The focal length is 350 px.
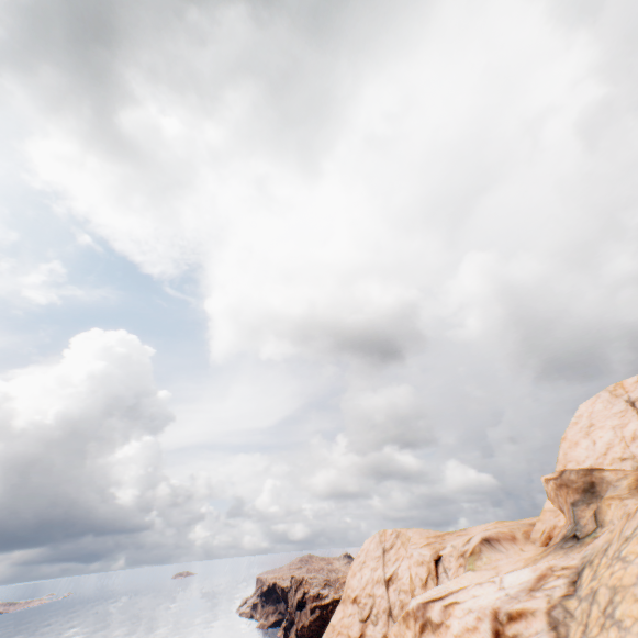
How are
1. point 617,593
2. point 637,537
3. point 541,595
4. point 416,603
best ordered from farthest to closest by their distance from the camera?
1. point 416,603
2. point 541,595
3. point 637,537
4. point 617,593

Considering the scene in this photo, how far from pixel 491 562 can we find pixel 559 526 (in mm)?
7155

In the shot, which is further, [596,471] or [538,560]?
[596,471]

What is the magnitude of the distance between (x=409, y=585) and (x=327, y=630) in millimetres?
17750

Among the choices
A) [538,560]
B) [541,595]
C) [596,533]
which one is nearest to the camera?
[541,595]

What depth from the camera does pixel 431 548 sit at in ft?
138

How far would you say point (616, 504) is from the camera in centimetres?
2541

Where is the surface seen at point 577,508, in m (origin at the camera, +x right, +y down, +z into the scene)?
(22.24, 16.36, 29.73)

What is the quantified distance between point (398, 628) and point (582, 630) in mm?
10996

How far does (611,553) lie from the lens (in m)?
14.0

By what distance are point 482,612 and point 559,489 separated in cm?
2211

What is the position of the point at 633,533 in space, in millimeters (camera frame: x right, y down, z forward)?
(12322, 8397, 13508)

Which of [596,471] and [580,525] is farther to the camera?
[596,471]

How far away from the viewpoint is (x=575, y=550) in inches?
1012

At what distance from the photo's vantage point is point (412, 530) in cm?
5021

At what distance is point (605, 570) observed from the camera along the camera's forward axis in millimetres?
13550

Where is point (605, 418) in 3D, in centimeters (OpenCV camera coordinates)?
(2873, 1004, 3474)

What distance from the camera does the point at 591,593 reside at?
13476 millimetres

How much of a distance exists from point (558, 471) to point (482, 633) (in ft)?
80.2

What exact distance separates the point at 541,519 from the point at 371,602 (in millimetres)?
28506

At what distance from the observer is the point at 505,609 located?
51.9 ft

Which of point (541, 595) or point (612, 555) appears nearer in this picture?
point (612, 555)

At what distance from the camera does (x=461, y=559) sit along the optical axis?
35.3 m
